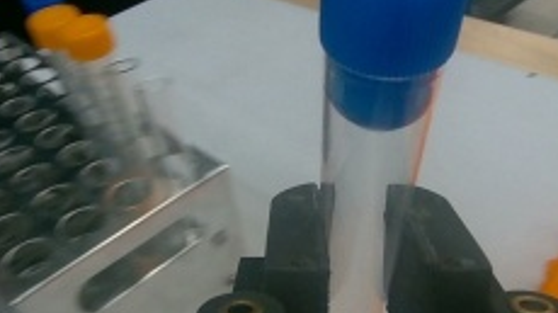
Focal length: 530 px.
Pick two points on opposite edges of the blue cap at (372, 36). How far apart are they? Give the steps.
Actual size ≈ 1.5 cm
Edges: (321, 36), (457, 36)
Size in pixels = 457 − 321 = 136 px
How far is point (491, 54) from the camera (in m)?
0.464
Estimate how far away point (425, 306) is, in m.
0.081
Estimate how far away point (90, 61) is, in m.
0.221
